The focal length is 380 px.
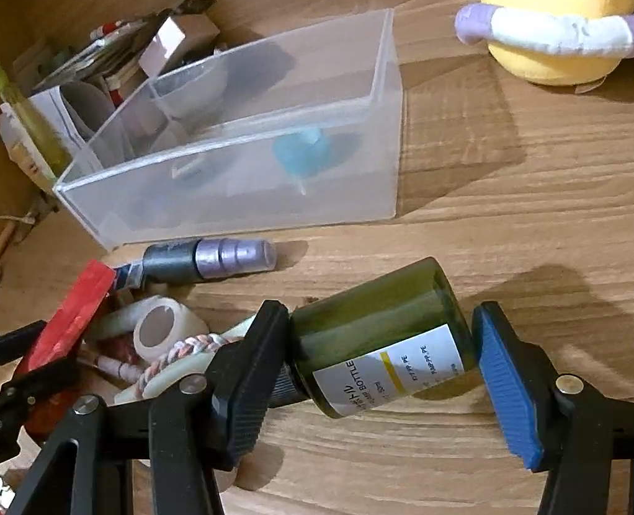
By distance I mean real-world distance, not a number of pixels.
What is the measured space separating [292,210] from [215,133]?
19.4 cm

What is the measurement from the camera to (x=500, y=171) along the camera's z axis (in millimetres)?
205

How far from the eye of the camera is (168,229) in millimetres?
266

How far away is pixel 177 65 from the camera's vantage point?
1.229 ft

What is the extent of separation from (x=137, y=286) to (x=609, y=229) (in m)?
0.29

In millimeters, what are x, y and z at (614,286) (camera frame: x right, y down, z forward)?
(135, 17, 137)

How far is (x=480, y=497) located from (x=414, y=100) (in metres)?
0.28

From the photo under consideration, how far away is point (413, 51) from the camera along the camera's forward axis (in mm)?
343

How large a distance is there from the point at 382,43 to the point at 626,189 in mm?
169

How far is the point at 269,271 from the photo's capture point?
0.733 ft

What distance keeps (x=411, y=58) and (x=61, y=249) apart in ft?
1.38

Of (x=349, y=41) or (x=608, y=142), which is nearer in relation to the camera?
(x=608, y=142)

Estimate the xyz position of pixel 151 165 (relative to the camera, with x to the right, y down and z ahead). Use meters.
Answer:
(-0.101, -0.051, 0.209)

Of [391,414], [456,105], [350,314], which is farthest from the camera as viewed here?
[456,105]

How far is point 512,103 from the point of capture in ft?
0.79

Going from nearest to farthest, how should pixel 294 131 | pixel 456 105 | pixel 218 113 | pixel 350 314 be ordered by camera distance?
1. pixel 350 314
2. pixel 294 131
3. pixel 456 105
4. pixel 218 113

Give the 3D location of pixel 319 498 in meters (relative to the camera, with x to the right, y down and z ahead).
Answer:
(-0.003, 0.099, 0.136)

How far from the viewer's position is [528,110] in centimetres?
22.9

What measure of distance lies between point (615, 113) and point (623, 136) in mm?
29

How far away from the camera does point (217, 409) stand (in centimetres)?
7.5

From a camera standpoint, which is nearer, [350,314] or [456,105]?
[350,314]

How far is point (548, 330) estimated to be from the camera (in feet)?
0.46

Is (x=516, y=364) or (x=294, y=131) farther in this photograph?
(x=294, y=131)
